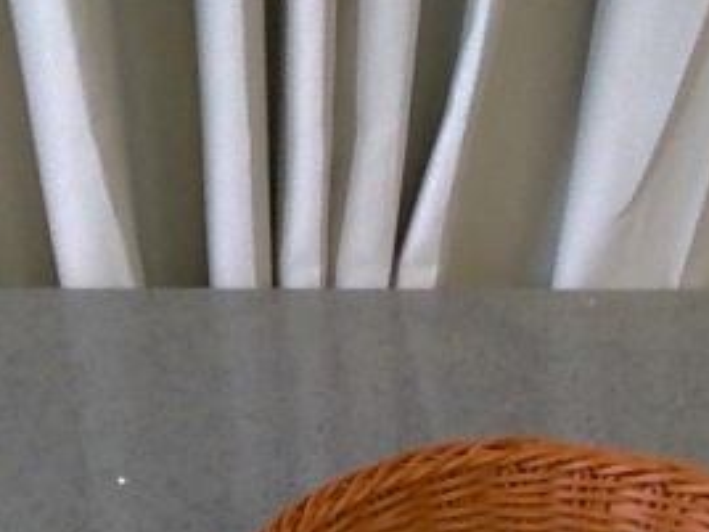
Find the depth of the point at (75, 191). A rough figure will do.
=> I'd estimate 25in.
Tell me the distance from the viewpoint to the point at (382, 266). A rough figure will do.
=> Maybe 26in.
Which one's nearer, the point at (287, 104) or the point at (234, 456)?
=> Should be the point at (234, 456).
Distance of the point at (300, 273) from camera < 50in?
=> yep
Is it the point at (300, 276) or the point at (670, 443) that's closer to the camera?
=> Should be the point at (670, 443).
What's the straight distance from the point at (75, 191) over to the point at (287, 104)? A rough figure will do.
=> I get 6in.
